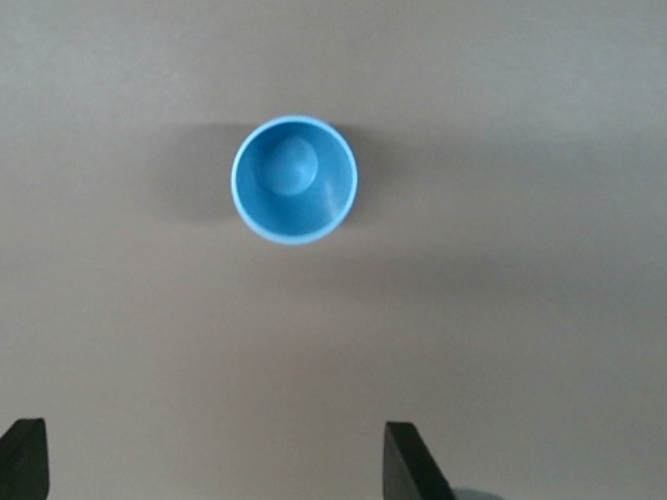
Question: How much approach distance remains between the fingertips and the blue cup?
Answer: about 29.1 cm

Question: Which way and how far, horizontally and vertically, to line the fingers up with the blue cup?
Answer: 4.4 cm right and 8.5 cm up

